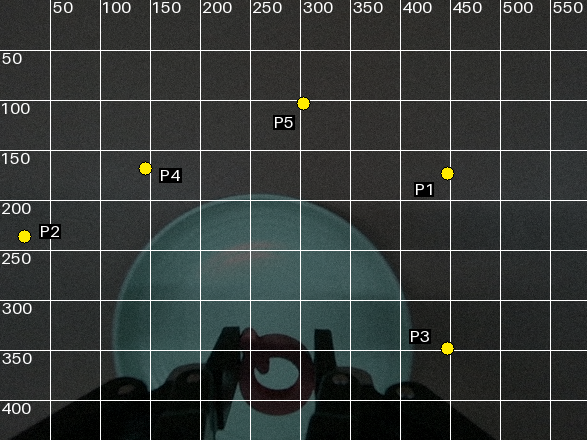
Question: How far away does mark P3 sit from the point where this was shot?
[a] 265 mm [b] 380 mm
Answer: a

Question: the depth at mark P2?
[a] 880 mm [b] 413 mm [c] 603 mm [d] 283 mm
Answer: d

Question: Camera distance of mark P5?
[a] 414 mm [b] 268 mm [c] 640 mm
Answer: b

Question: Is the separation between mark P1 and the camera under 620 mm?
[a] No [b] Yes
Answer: b

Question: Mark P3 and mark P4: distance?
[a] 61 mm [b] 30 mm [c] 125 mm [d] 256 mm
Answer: d

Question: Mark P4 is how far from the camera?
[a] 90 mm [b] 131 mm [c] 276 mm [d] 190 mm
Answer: c

